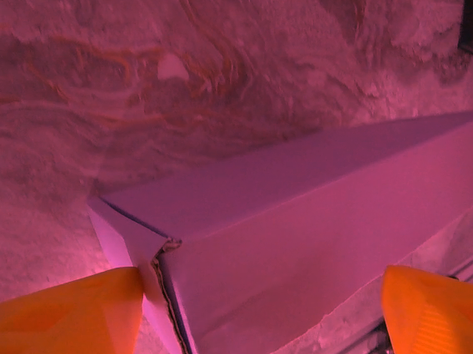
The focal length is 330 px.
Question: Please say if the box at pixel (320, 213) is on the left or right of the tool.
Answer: right

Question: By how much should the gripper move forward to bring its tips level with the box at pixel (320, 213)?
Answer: 1.8 centimetres

